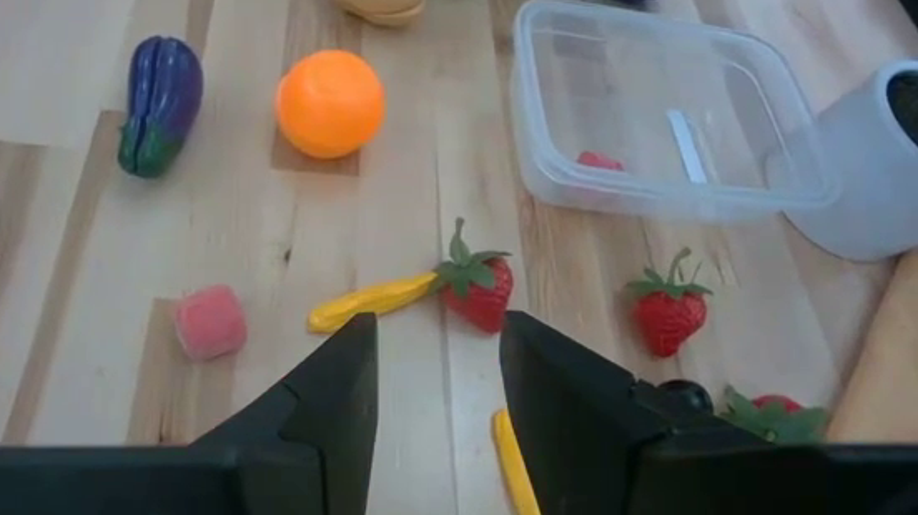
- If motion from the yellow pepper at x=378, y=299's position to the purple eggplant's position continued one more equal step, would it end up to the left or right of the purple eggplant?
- left
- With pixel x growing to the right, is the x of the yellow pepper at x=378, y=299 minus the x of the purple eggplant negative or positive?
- positive
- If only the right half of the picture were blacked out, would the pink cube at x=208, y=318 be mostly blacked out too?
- no
